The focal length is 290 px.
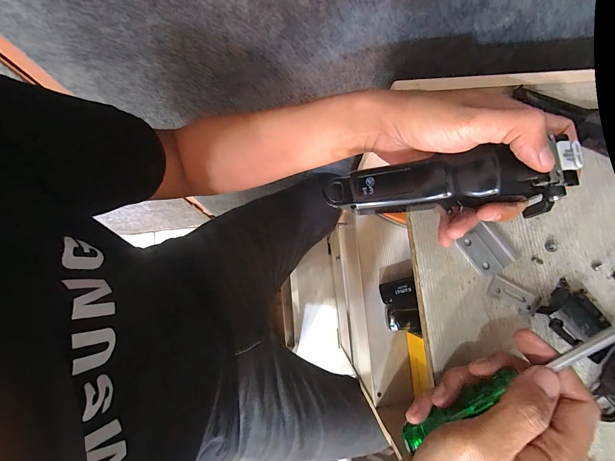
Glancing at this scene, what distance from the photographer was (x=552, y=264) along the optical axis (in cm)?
24.8

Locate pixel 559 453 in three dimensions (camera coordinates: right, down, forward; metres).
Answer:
(0.133, 0.118, 0.154)

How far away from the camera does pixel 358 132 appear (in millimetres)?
252

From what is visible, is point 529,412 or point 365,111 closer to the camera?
point 529,412

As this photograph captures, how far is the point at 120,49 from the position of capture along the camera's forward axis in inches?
12.83

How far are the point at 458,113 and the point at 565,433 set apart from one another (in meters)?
0.195

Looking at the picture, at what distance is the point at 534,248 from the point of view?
0.251 metres

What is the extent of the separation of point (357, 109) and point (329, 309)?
92.4cm

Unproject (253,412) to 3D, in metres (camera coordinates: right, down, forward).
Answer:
(-0.089, 0.300, 0.476)

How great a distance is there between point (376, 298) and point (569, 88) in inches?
14.23

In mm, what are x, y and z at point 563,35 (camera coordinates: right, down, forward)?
(324, -248, 368)

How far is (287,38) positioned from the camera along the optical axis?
0.331 m

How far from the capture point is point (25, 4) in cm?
27.3

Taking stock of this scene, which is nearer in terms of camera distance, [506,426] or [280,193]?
[506,426]

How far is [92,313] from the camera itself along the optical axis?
22.4 centimetres

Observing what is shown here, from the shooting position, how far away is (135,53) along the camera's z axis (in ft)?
1.092

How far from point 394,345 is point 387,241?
178mm

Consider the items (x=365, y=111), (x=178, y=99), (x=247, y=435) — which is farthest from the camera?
(x=247, y=435)

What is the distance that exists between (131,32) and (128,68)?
0.187 feet

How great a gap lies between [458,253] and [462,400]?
112 millimetres

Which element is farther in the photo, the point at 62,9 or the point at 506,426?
the point at 62,9

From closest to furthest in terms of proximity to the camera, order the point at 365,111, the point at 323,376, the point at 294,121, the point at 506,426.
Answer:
1. the point at 506,426
2. the point at 365,111
3. the point at 294,121
4. the point at 323,376

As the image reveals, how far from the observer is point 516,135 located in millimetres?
178
